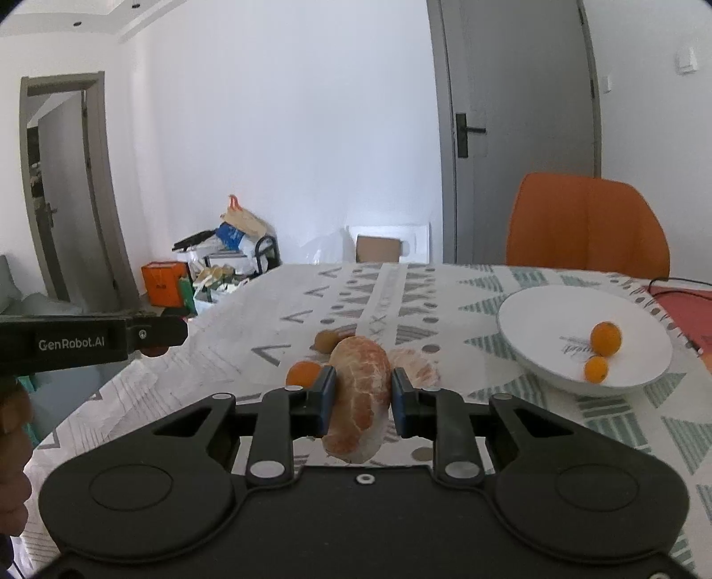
Question: Work out how far the point at (483,337) is from the camera's viewpoint.
Answer: approx. 362 mm

Question: Tell me the distance from the viewpoint to the point at (318,486).
Answer: approx. 53 mm

Question: What distance separates the point at (337,189) from the point at (343,74)?
Answer: approx. 676 mm

Question: What distance separates the point at (337,189) from the camera?
Answer: approx. 1824 mm

Question: the point at (586,281) further than 800 mm from cam
Answer: no

